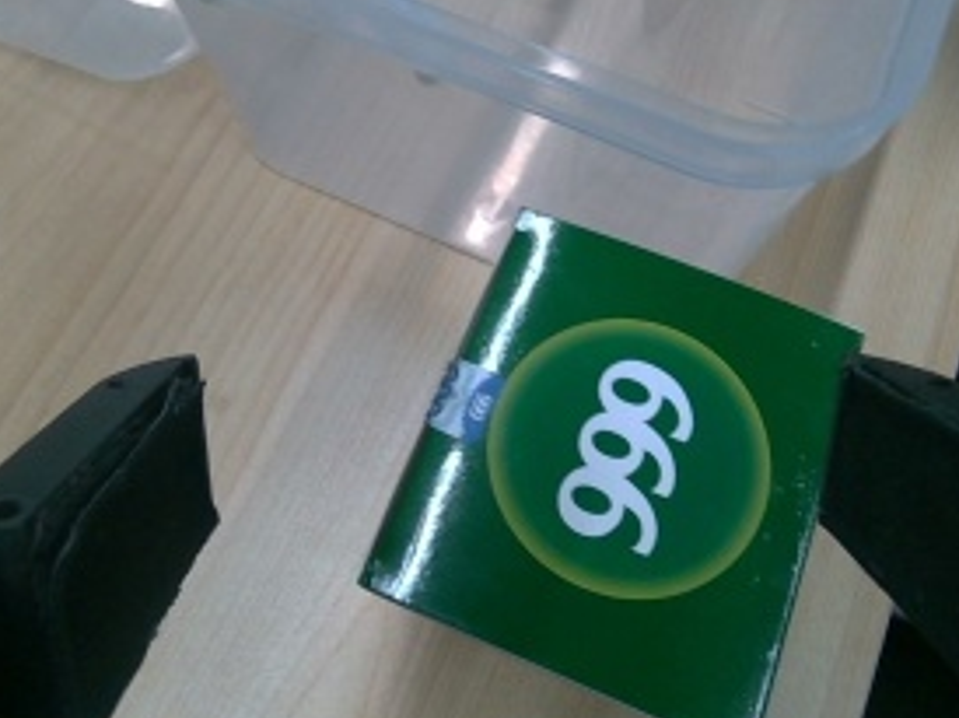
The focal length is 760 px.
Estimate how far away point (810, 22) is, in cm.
27.1
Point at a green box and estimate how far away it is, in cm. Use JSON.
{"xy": [593, 534], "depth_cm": 13.9}
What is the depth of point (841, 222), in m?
0.244
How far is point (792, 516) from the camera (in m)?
0.139
